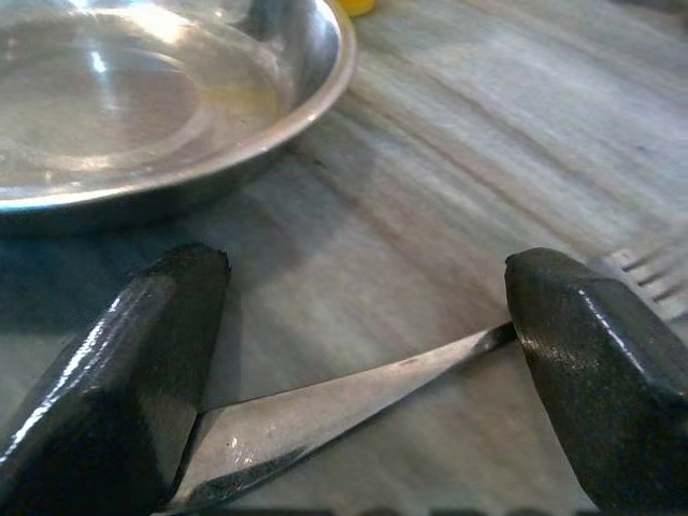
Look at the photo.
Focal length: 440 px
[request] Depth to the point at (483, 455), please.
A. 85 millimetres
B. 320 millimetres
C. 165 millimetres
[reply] A.
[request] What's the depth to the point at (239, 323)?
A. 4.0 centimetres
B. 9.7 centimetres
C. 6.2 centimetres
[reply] B.
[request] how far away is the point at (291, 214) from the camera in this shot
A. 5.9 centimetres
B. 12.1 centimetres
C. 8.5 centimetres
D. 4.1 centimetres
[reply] B.
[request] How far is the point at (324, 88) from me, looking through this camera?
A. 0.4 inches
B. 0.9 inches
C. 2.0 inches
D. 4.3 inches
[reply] D.
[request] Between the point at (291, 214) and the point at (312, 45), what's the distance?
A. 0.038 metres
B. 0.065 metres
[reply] B.
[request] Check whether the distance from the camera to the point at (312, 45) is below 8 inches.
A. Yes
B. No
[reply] A.
